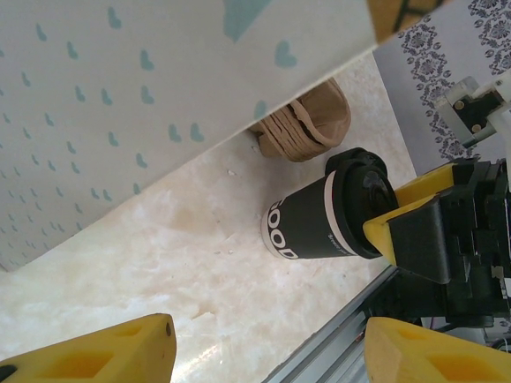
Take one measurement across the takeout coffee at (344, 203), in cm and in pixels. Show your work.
Real size ≈ 11.9 cm
Opposite edges: (274, 203), (396, 203)
Size in pixels = 396 − 274 = 122 px
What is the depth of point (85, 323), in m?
0.23
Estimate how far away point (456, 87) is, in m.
0.22
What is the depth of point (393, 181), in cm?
62.3
